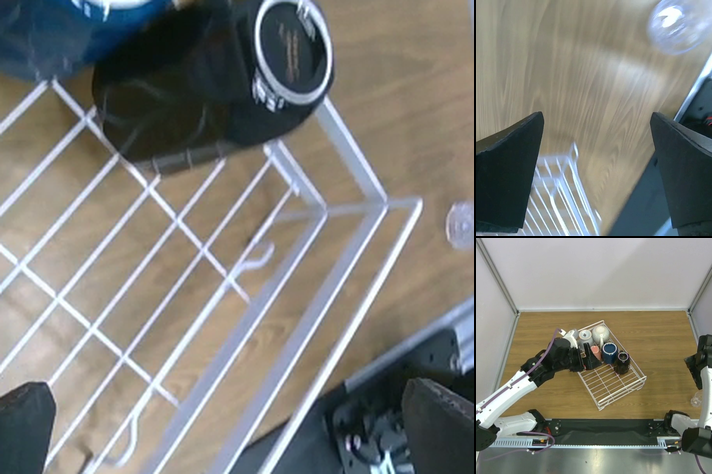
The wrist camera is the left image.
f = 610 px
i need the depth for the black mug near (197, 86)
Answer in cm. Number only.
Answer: 27.3
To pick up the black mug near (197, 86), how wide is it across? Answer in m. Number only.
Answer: 0.073
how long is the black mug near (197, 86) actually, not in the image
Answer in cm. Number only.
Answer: 12.8
